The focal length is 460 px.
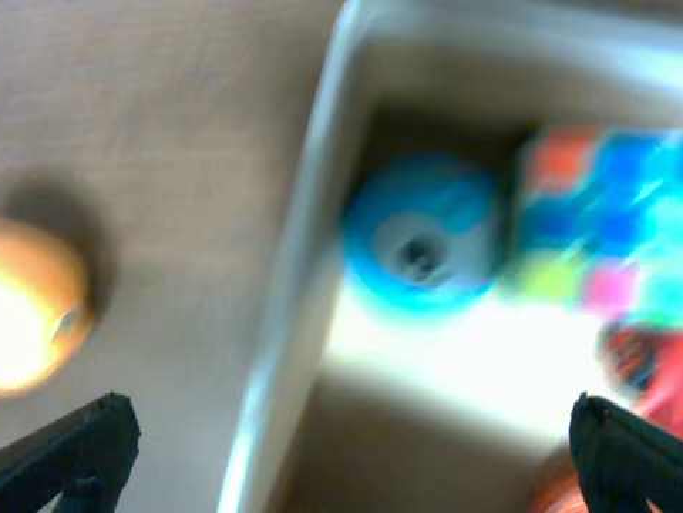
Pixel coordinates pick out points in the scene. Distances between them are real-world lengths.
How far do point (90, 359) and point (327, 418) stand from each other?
120mm

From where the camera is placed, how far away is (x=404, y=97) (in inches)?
8.14

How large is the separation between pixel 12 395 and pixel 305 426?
0.151 m

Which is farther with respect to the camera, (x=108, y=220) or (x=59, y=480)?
(x=108, y=220)

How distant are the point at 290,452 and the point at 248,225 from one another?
0.107m

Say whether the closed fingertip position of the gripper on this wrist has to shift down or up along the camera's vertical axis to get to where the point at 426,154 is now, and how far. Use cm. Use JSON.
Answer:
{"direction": "up", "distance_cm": 7.9}

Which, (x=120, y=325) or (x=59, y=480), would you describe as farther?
(x=120, y=325)

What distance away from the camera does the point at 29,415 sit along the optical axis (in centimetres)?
23.1

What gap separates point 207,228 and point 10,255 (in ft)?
0.261

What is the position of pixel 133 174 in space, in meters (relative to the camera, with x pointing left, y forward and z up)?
(0.100, 0.223, 0.039)

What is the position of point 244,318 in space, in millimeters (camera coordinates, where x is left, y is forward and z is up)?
(46, 218, -29)

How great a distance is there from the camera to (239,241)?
217 millimetres

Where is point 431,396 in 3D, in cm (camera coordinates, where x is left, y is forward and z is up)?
(-4.1, 20.7, -6.3)

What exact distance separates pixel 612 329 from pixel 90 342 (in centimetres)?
24.0

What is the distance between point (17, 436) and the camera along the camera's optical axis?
0.763ft

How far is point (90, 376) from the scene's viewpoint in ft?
0.746

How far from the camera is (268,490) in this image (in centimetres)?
21.7

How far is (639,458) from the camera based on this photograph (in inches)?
2.85

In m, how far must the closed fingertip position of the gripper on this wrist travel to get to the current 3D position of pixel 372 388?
0.119

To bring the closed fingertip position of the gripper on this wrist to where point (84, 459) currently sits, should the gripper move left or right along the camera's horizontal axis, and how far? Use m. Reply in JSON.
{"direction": "left", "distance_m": 0.044}

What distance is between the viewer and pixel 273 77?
0.704 feet

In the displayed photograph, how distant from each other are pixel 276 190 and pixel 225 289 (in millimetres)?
53

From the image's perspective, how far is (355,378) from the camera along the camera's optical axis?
0.211 metres

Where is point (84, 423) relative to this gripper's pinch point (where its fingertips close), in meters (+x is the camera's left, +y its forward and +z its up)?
(0.044, -0.016, 0.005)

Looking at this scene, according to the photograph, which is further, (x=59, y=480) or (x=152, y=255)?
(x=152, y=255)
